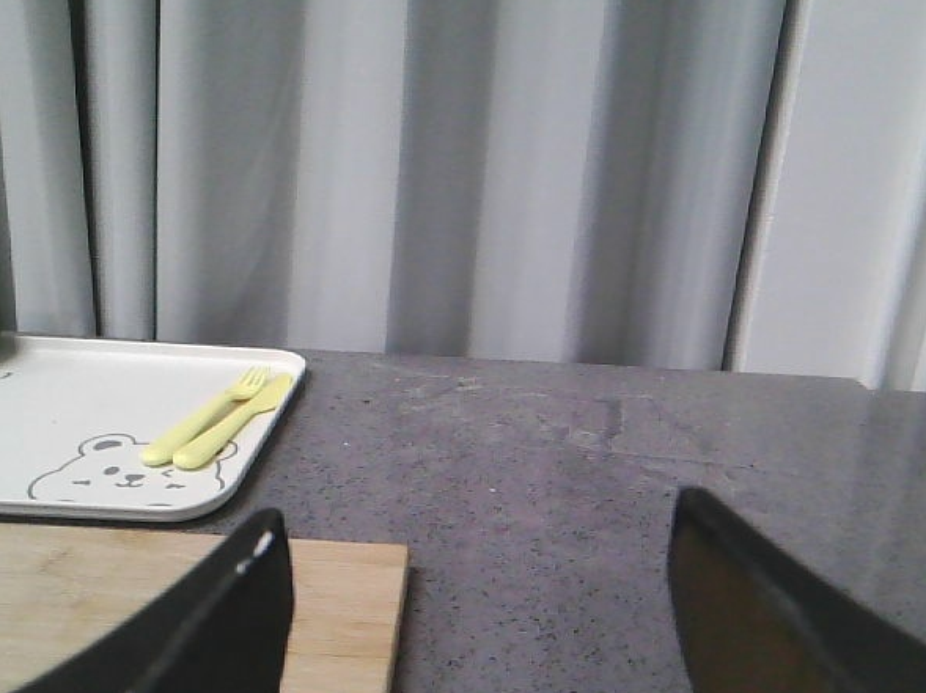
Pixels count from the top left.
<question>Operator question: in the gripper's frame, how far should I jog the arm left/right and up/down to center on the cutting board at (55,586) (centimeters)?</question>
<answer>It's 20.1cm to the left and 16.6cm down in the gripper's frame.</answer>
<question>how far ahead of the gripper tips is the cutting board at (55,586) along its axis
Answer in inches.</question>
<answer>8.1in forward.</answer>
